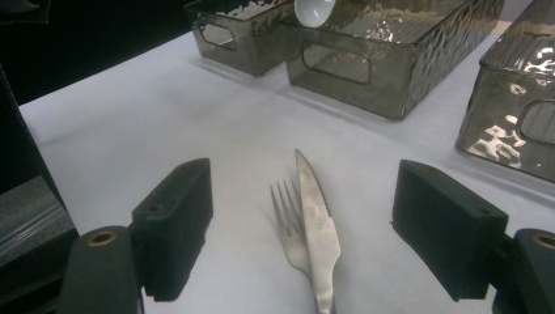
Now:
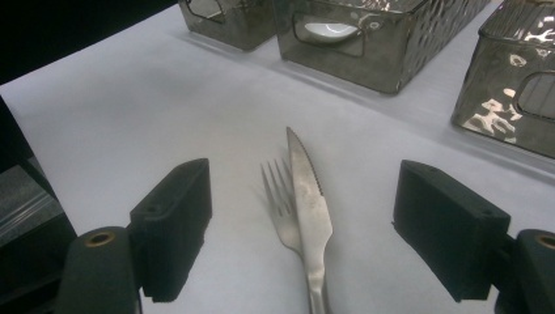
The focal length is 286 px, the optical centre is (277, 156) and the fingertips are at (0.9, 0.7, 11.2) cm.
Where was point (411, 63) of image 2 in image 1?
[416, 90]
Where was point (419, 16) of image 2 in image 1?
[422, 47]
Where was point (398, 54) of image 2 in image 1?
[403, 81]
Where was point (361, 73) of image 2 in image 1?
[367, 99]
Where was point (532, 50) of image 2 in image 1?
[531, 80]
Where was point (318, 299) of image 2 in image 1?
out of view
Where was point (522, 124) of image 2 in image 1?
[526, 150]
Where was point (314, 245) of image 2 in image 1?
[323, 265]
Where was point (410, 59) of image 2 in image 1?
[414, 86]
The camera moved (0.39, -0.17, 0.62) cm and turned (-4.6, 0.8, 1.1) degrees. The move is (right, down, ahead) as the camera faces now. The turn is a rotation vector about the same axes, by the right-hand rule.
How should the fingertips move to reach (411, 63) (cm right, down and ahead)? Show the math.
Same point in image 1: (416, 90)
Lens distortion: small
Corrected for the turn = (416, 90) rotated by (4.6, -0.8, -1.1) degrees = (413, 63)
Parallax in x = 413 - 411 = 2 px, too small to triangulate
Depth by eye: about 25.3 cm
Right of the camera: about 12.0 cm
Down from the camera: about -8.4 cm
Offset = (right, down, depth) - fingertips = (12.0, -8.4, 25.3) - (0.9, 0.7, 11.2) = (11.1, -9.1, 14.1) cm
Between the fingers? no
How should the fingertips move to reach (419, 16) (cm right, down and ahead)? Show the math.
Same point in image 1: (422, 47)
Lens distortion: small
Corrected for the turn = (422, 47) rotated by (4.6, -0.8, -1.1) degrees = (420, 18)
Parallax in y = 18 - 16 = 2 px, too small to triangulate
Depth by eye: about 21.9 cm
Right of the camera: about 11.0 cm
Down from the camera: about -10.9 cm
Offset = (right, down, depth) - fingertips = (11.0, -10.9, 21.9) - (0.9, 0.7, 11.2) = (10.1, -11.6, 10.7) cm
Between the fingers? no
